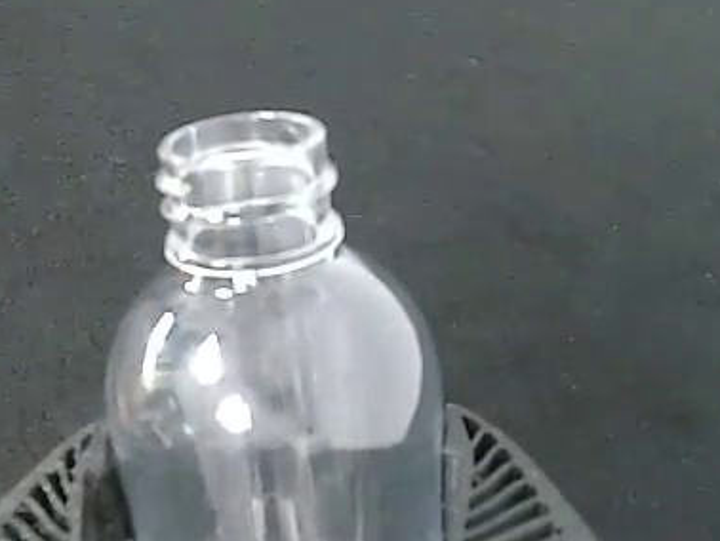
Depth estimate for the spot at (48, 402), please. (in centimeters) 25.0 centimeters
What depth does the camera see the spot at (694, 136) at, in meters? 0.300 meters
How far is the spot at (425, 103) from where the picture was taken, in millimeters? 307 millimeters
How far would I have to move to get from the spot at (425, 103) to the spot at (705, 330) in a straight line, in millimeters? 117 millimeters
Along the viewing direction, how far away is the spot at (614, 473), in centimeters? 24.3 centimeters
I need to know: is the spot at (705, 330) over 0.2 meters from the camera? yep
